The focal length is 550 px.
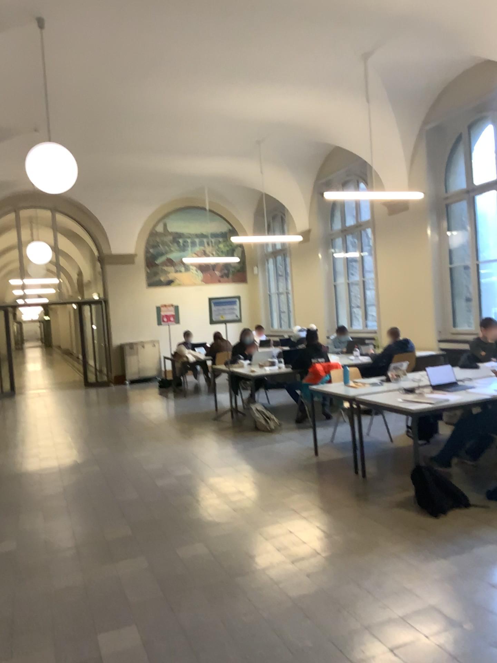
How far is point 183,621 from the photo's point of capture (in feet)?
9.06

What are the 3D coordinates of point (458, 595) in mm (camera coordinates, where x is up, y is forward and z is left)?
(-1391, 2812, -1081)

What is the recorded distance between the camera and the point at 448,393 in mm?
4516

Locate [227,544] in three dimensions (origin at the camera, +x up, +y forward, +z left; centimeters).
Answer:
(-144, 361, 13)

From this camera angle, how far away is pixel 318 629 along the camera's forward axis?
2.62m

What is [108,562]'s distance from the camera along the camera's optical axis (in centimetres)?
348

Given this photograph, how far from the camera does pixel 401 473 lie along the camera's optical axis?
15.7 feet

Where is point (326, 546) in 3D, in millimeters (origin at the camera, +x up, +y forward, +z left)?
(-1410, 3480, -500)

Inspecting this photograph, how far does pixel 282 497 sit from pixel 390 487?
90 centimetres

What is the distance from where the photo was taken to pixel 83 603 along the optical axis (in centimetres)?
300

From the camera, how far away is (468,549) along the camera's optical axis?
130 inches

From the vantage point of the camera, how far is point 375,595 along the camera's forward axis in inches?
113

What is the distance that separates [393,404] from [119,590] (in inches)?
96.8

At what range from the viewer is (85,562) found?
11.5 feet
